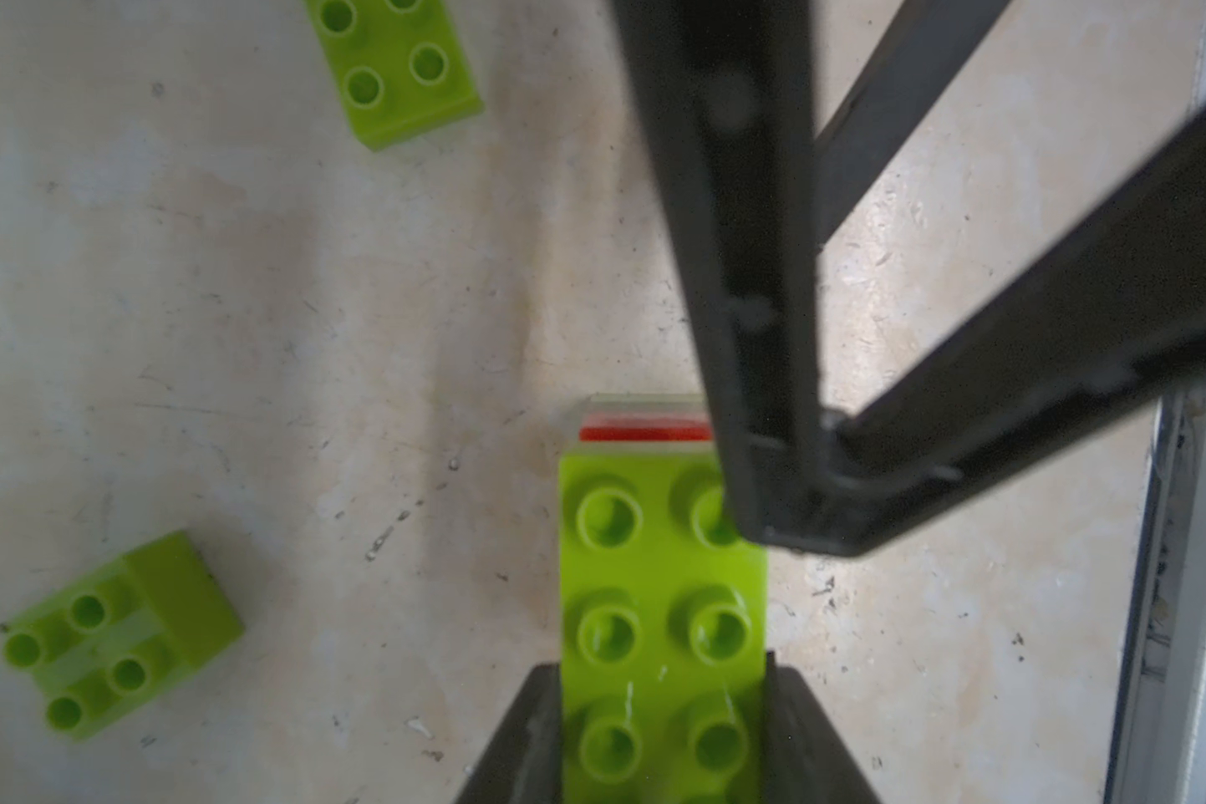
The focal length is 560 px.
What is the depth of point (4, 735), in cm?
14.1
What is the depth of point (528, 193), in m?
0.14
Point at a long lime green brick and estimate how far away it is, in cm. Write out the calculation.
Position in the image: (140, 621)
Endpoints: (84, 576), (155, 696)
Size in the image = sqrt((155 - 84)^2 + (696 - 576)^2) = 139 px
Real size: about 2.9 cm
Depth = focal length * real size / size in the image = 560 * 2.9 / 139 = 11.7 cm
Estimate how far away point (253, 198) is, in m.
0.14
